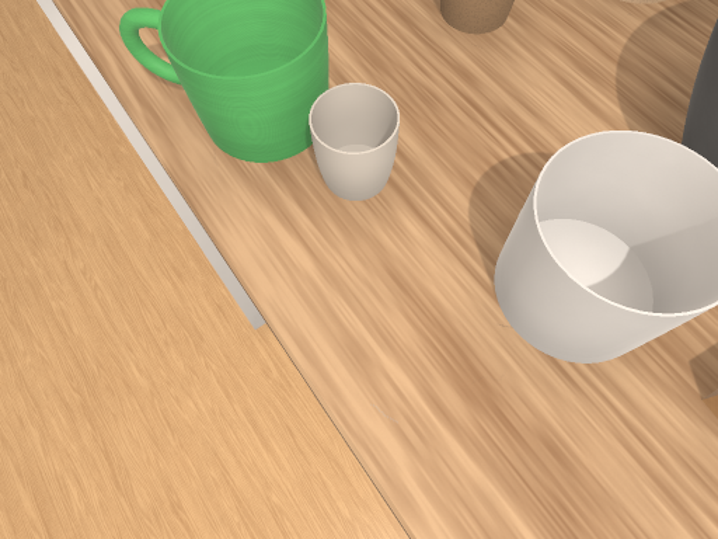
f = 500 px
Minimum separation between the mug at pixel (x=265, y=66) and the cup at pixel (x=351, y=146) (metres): 0.01 m
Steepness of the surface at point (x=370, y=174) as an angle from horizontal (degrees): 87 degrees
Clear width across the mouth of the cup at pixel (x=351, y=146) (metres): 0.04 m
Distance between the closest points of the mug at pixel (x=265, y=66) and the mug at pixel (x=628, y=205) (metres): 0.12 m
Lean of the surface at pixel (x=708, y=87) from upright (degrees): 15 degrees
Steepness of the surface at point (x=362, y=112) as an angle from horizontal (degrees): 87 degrees
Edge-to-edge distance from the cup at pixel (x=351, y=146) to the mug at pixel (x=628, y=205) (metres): 0.07 m
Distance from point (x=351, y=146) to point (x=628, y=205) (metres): 0.15 m
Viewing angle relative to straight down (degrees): 24 degrees
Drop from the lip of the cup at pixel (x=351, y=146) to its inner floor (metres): 0.04 m
